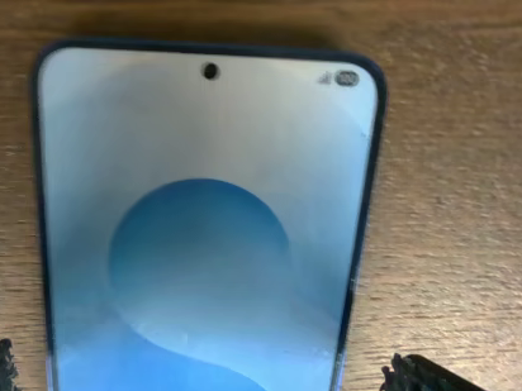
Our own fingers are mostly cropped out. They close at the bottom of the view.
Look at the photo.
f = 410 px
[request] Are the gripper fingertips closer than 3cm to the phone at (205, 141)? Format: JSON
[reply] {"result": false}
